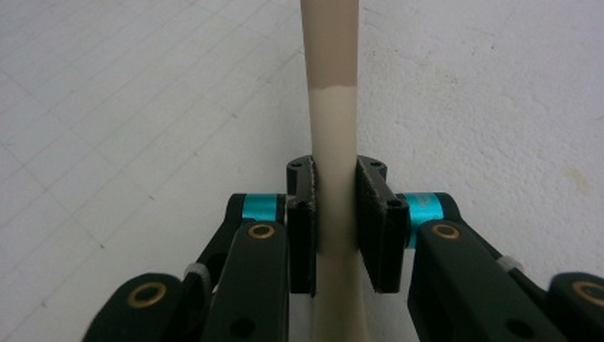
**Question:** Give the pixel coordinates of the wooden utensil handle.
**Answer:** [335, 143]

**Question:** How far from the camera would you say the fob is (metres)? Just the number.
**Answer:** fob not found

